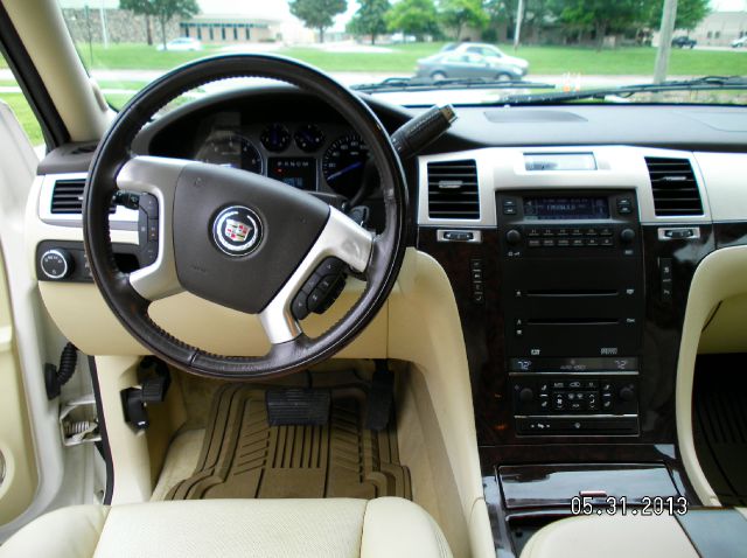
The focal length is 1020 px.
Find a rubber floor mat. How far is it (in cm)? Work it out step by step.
Pixel: (292, 454)
Edges: (201, 452), (397, 457)
Size in the image = sqrt((397 - 201)^2 + (457 - 452)^2) = 196 px
Physical size: about 38.2 cm
Depth = focal length * physical size / size in the image = 1020 * 38.2 / 196 = 198.8 cm
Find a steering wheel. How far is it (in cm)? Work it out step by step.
Pixel: (239, 229)
Edges: (88, 185), (396, 273)
Size in the image = sqrt((396 - 88)^2 + (273 - 185)^2) = 320 px
Physical size: about 42.5 cm
Depth = focal length * physical size / size in the image = 1020 * 42.5 / 320 = 135.5 cm
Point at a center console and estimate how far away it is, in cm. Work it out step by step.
Pixel: (571, 309)
Edges: (566, 190), (578, 433)
Size in the image = sqrt((578 - 566)^2 + (433 - 190)^2) = 243 px
Physical size: about 38.7 cm
Depth = focal length * physical size / size in the image = 1020 * 38.7 / 243 = 162.4 cm
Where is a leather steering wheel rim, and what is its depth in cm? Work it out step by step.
Pixel: (123, 159)
Edges: (85, 192), (403, 245)
Size in the image = sqrt((403 - 85)^2 + (245 - 192)^2) = 322 px
Physical size: about 42.3 cm
Depth = focal length * physical size / size in the image = 1020 * 42.3 / 322 = 134.0 cm
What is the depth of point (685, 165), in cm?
162.8
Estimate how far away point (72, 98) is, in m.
1.670
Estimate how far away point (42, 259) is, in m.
1.625
